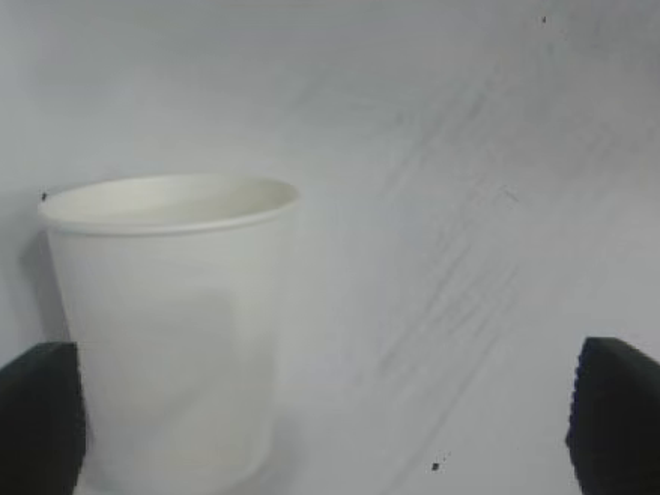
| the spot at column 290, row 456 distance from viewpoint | 0.256 m. |
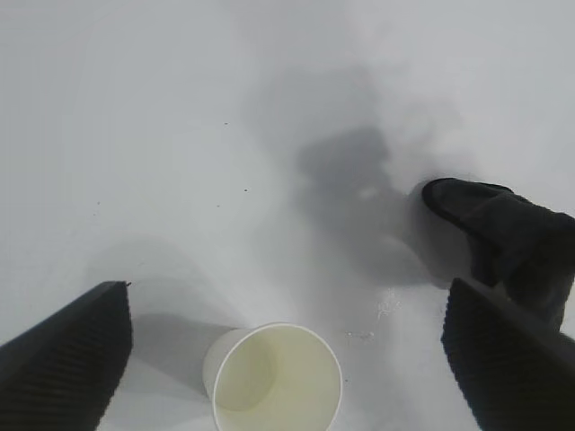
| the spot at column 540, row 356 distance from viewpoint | 0.083 m. |
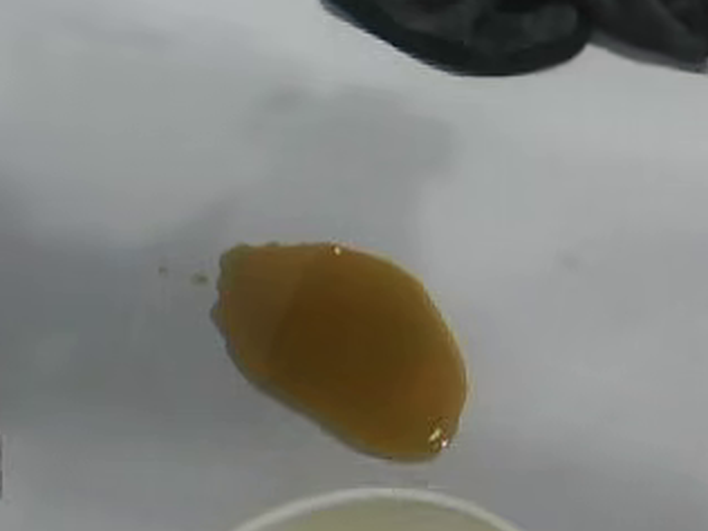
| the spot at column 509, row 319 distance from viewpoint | 0.298 m. |
